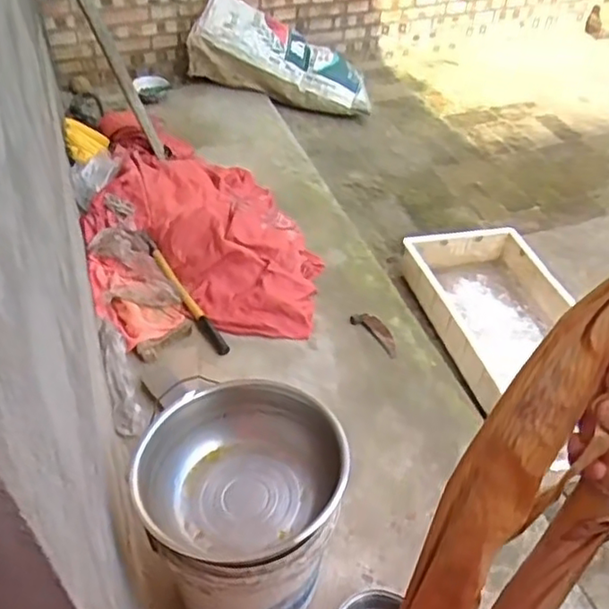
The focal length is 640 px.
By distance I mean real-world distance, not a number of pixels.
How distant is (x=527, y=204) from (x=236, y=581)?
69.19 inches

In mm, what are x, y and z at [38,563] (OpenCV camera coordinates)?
(-199, 194, 479)

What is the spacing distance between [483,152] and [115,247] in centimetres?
145.0

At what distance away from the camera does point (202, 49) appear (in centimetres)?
244.4

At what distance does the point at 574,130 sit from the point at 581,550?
2514 mm

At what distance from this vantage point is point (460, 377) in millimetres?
1607

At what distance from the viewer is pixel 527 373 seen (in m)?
0.36

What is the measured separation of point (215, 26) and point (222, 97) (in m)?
0.25

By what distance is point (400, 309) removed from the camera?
1.75 m

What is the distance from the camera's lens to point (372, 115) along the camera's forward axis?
2511 millimetres

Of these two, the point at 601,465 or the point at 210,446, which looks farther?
the point at 210,446

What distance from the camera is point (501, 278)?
1.91 metres

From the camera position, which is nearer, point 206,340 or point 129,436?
point 129,436

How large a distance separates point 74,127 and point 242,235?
724 mm

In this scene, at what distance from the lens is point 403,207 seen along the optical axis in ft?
7.20

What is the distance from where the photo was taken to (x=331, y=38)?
271.1cm

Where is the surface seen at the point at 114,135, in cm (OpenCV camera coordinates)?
(-67.6, -60.0, 227.6)

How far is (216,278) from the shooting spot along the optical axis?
176.7 cm

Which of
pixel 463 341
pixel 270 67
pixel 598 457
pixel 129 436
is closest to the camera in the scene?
pixel 598 457

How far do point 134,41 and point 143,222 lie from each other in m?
1.06

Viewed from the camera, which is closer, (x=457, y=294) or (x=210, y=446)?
(x=210, y=446)

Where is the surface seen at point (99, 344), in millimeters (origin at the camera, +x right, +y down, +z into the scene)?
(-513, 100, 1604)

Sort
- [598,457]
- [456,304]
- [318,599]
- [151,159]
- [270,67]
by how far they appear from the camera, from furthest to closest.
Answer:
[270,67] > [151,159] > [456,304] > [318,599] > [598,457]
